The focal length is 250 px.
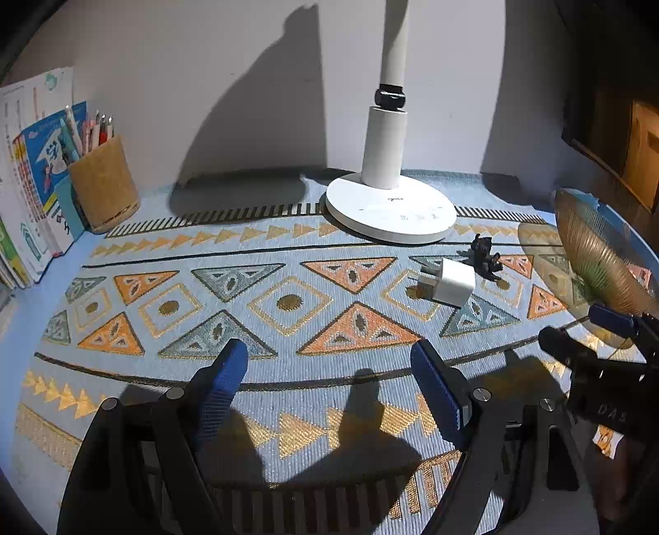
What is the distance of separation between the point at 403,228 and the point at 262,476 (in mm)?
227

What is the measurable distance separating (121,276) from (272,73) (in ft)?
0.988

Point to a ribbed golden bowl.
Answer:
(593,264)

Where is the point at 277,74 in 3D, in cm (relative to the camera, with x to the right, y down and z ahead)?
(-6.4, -25.9, 24.7)

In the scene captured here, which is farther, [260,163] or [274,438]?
[260,163]

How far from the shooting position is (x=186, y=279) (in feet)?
0.647

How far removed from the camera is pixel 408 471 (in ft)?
0.320

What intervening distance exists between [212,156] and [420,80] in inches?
12.58

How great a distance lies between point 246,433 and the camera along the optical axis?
0.369ft

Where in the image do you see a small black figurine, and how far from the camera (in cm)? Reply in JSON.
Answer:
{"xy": [486, 257], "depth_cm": 20.2}

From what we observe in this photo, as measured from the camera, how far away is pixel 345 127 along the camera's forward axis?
0.310 m

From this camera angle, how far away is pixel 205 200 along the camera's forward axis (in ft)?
0.994

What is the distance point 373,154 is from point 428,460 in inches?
11.64

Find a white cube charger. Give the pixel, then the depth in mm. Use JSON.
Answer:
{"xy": [447, 282], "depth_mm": 170}

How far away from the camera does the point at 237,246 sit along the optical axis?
9.10 inches

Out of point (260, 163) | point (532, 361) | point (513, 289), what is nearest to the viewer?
point (532, 361)

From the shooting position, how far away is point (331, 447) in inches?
4.33

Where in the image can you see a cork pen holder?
[105, 185]

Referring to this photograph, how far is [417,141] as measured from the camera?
12.83 inches

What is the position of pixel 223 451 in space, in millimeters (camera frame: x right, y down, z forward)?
(-55, 95, 103)

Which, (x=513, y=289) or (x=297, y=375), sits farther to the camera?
(x=513, y=289)
